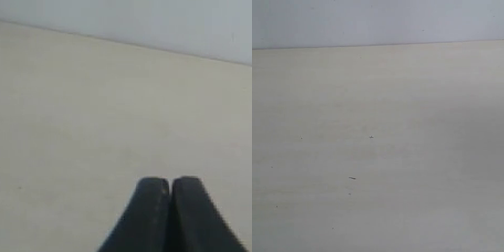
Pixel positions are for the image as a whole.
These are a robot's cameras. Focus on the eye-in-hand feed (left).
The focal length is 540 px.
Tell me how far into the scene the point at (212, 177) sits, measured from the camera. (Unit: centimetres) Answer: The point at (212, 177) sits about 59.4 centimetres away.
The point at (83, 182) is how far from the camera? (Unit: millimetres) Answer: Maybe 612 millimetres.
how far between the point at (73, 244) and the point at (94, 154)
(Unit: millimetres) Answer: My estimate is 146 millimetres.
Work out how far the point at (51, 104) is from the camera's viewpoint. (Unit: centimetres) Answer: That's 76.8 centimetres.
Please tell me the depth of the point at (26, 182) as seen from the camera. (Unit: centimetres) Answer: Maybe 62.5 centimetres.
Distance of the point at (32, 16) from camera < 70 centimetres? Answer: No
